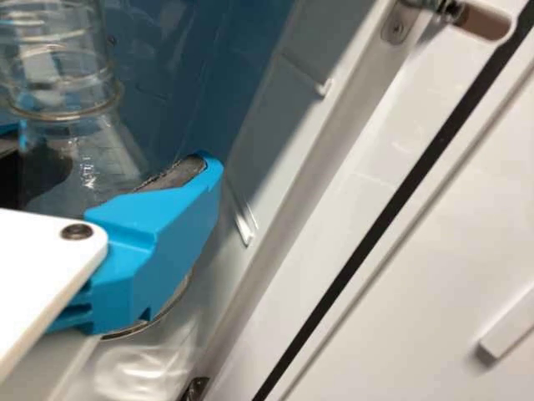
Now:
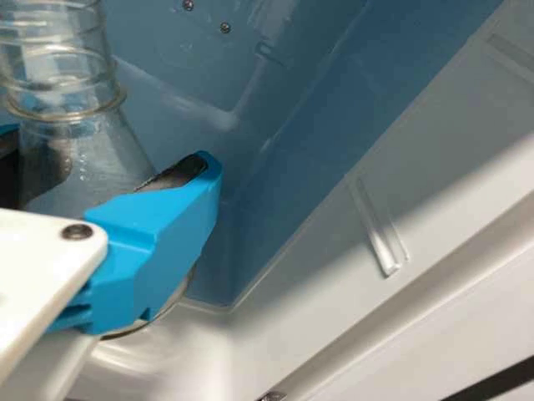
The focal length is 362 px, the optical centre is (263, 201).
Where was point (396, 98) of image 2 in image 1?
[242, 107]
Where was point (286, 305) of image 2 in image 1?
[195, 299]
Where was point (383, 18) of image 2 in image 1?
[230, 46]
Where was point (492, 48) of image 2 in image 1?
[283, 58]
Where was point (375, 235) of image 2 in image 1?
[238, 217]
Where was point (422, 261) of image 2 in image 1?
[264, 225]
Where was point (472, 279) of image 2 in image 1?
[299, 229]
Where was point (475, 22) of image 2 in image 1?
[274, 40]
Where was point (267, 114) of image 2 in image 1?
[162, 141]
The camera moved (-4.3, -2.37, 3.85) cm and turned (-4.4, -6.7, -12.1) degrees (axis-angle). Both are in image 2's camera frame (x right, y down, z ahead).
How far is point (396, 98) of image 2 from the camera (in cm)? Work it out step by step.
Match in image 1: (242, 107)
Lens distortion: small
With the camera's turn undone = (242, 107) rotated by (4.4, 6.7, 12.1) degrees = (308, 79)
Parallax in x = 308 − 396 = -88 px
Pixels from centre = 308 − 263 = 45 px
Depth = (focal length × move right − pixels from centre × move ahead) ÷ parallax = (362 × (-4.3) − 45 × 3.85) ÷ (-88) = (-1556.6 − 173.25) ÷ (-88) = -1729.85 ÷ (-88) = 19.7 cm
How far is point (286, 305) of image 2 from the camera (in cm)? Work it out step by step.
Match in image 1: (195, 299)
Lens distortion: small
With the camera's turn undone = (195, 299) rotated by (4.4, 6.7, 12.1) degrees = (223, 257)
Parallax in x = 223 − 286 = -63 px
Pixels from centre = 223 − 263 = -40 px
Depth = (focal length × move right − pixels from centre × move ahead) ÷ parallax = (362 × (-4.3) − (-40) × 3.85) ÷ (-63) = (-1556.6 − (-154)) ÷ (-63) = -1402.6 ÷ (-63) = 22.3 cm
